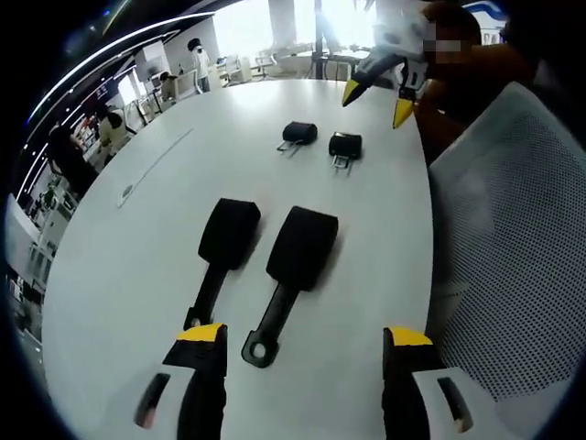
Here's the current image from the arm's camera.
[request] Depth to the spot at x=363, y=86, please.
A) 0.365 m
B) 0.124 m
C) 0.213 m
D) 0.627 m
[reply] C
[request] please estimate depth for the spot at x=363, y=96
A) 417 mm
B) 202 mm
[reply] A
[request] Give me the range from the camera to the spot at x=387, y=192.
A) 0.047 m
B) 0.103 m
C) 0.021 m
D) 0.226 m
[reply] D
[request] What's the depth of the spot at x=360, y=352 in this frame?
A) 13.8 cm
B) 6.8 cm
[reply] A
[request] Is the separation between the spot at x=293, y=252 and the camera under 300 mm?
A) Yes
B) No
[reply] A
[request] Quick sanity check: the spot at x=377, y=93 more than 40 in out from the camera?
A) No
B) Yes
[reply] A
